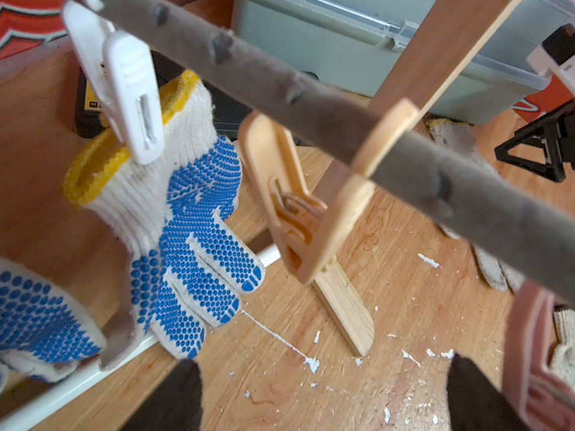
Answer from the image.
In this image, the blue-dotted glove at (164,202) sits on the gripper's left.
In the wrist camera view, aligning the jaws with the white clip at (112,53) takes a move of 0.069 metres left and 0.062 metres up.
Measured from the camera, the blue-dotted glove at (164,202) is 0.203 metres away.
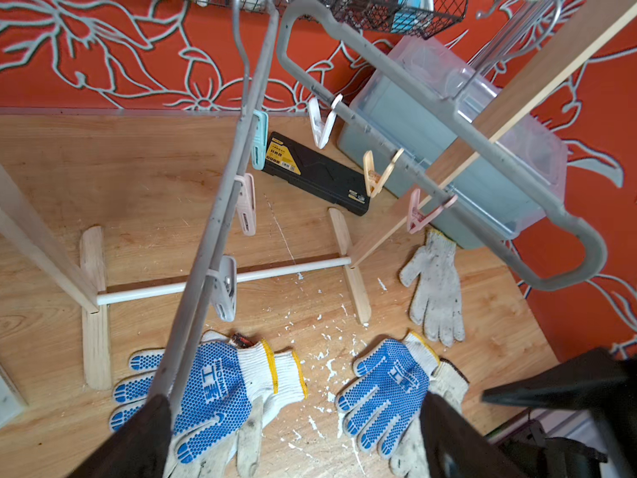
In this image, the white rod at (160,290) sits on the gripper's left.
Measured from the camera, the white rod at (160,290) is 0.424 metres away.
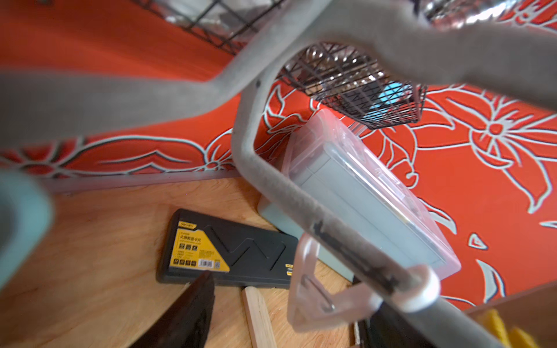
In this image, the black case at (258,251) sits on the gripper's left.
Measured from the camera, the yellow label at (196,254) is 0.261 metres away.
